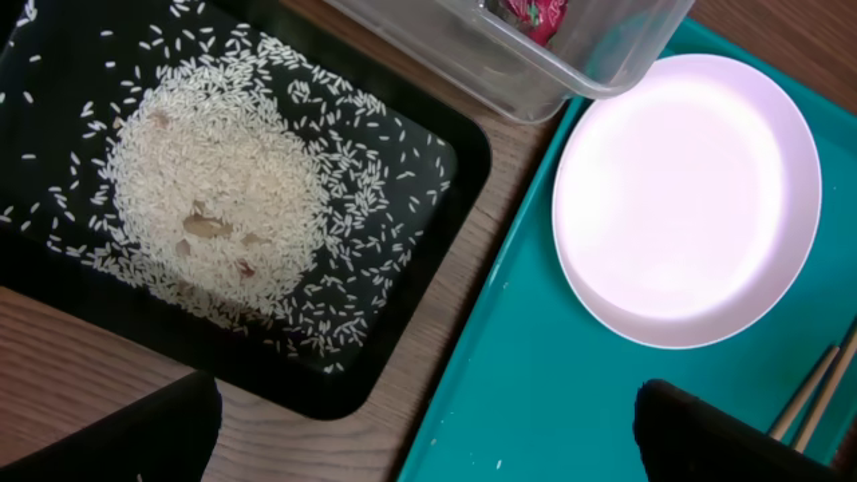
1. Which side of the teal tray at (530, 414) are the jaws on in the picture, left or right? Answer in JSON.
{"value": "left"}
2. Using the round white plate at (688, 186) as the origin, is the teal tray at (530, 414) up or down along the image's vertical axis? Answer in JSON.
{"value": "down"}
3. Considering the location of the black tray at (67, 81), what displacement along the camera's left/right, up/down and forward/back would the teal tray at (530, 414) need to reach it? [millimeters] Count right and down and forward as positive. Answer in JSON.
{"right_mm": -270, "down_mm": -208, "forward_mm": -63}
4. Going by the photo, to move the round white plate at (688, 186) to where the teal tray at (530, 414) is, would you go right or left? Answer in JSON.
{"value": "left"}
